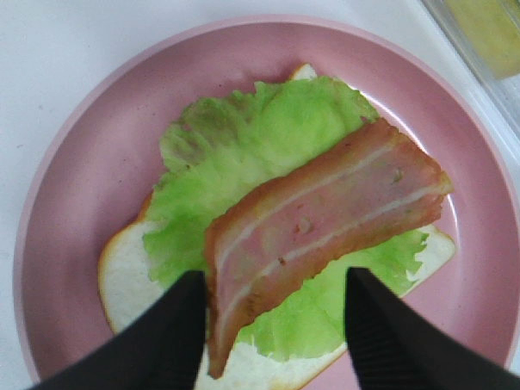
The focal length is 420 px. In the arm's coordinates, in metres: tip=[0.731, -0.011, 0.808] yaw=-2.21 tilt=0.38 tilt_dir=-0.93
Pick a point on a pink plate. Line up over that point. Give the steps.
Pink plate: pixel (100, 167)
Going straight down, the gripper lands at: (255, 265)
Gap right in the picture: about -0.064 m
Gap up in the picture: about 0.039 m
Picture right, in the arm's axes = (cos(yaw), sin(yaw)) = (cos(-2.21), sin(-2.21)) = (-0.597, -0.803)
Picture up, in the arm's axes = (-sin(yaw), cos(yaw)) = (0.803, -0.597)
Move = gap right * picture right + gap up * picture up = -0.064 * (-0.597, -0.803) + 0.039 * (0.803, -0.597) = (0.070, 0.028) m
New position = tip + move = (0.731, -0.011) + (0.070, 0.028) = (0.801, 0.017) m
Distance to move = sqrt(0.070^2 + 0.028^2) = 0.075 m
Already lined up (within 0.02 m)? 0.075 >= 0.02, so no
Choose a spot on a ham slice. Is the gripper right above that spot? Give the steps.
Ham slice: pixel (374, 188)
Going straight down, the gripper lands at: (255, 265)
Gap right in the picture: about 0.048 m
Gap up in the picture: about 0.032 m
Picture right, in the arm's axes = (cos(yaw), sin(yaw)) = (cos(-2.21), sin(-2.21)) = (-0.597, -0.803)
Picture up, in the arm's axes = (-sin(yaw), cos(yaw)) = (0.803, -0.597)
Move = gap right * picture right + gap up * picture up = 0.048 * (-0.597, -0.803) + 0.032 * (0.803, -0.597) = (-0.003, -0.058) m
New position = tip + move = (0.731, -0.011) + (-0.003, -0.058) = (0.728, -0.069) m
Distance to move = sqrt((-0.003)^2 + (-0.058)^2) = 0.058 m
Lined up (within 0.02 m)? 0.058 >= 0.02, so no
